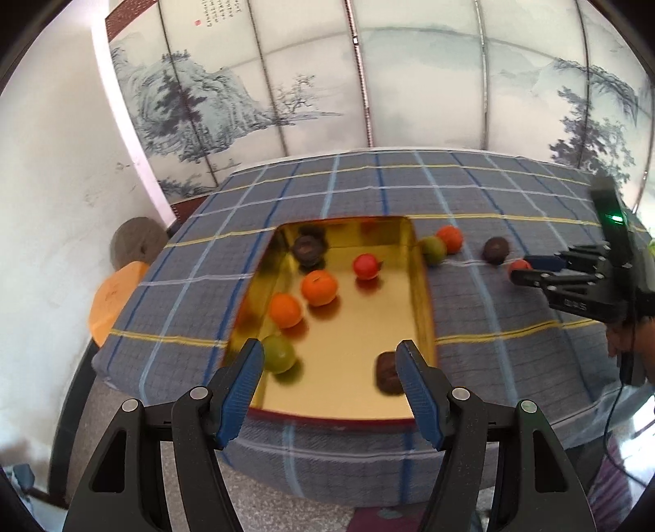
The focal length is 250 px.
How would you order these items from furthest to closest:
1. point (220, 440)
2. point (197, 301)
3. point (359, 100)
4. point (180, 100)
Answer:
point (180, 100)
point (359, 100)
point (197, 301)
point (220, 440)

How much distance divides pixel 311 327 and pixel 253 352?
16.8 cm

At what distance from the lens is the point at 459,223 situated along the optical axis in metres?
0.348

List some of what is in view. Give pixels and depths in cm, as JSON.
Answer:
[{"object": "gold-lined toffee tin", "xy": [424, 295], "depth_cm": 22.4}]

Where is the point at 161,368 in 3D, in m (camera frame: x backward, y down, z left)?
(-0.252, 0.116, 0.211)

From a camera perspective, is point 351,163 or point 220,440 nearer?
point 220,440

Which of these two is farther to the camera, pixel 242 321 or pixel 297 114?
pixel 297 114

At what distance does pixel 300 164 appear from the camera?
623 millimetres

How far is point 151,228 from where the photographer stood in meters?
1.376

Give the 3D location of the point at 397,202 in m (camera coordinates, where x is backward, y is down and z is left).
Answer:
(-0.412, -0.129, -0.120)

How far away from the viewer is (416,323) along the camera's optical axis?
248mm

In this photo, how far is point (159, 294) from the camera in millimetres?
353

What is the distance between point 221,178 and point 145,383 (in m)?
1.393

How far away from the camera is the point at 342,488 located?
16.3 cm

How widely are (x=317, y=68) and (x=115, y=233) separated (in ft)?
4.754

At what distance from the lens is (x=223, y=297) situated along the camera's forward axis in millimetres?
322

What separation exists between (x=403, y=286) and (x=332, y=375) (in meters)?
0.131

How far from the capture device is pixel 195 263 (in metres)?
0.391
